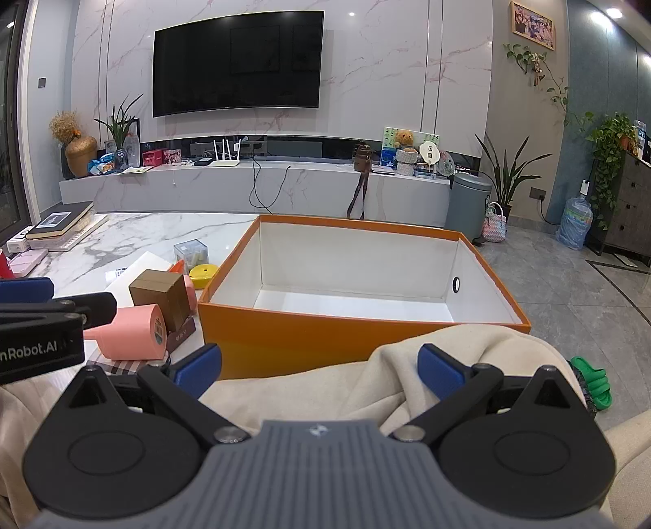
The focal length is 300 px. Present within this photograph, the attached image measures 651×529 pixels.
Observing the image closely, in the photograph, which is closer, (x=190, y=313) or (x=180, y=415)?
(x=180, y=415)

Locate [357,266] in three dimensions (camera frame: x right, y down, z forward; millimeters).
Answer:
(53, -11, 441)

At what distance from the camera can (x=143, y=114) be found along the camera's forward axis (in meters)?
1.824

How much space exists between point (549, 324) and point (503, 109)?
5.095 feet

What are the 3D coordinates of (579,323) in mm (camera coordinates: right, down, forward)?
(1228, 232, 1048)

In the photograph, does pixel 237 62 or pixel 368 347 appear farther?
pixel 237 62

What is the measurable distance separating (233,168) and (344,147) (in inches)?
30.12

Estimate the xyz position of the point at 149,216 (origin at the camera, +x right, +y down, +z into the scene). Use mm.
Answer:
(-478, -162, 741)

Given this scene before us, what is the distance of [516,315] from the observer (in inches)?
9.57

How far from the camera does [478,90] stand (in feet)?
5.325

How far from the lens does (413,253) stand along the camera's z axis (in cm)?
42.7

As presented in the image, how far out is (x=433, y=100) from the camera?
1712 millimetres

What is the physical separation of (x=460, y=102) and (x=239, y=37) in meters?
1.545

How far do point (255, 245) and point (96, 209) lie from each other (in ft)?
7.881

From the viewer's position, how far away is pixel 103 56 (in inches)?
60.06

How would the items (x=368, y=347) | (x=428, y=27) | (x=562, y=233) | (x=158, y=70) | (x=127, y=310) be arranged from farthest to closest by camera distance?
(x=562, y=233), (x=158, y=70), (x=428, y=27), (x=127, y=310), (x=368, y=347)

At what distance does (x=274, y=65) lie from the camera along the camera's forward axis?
1.595 meters

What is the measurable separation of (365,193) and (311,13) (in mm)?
1268

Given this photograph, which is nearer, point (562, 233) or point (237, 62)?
point (237, 62)

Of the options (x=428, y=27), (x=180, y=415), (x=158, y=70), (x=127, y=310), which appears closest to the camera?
(x=180, y=415)

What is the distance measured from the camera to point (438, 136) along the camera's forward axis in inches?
72.29

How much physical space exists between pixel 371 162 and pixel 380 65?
2.274 feet

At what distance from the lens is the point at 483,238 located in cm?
173.4
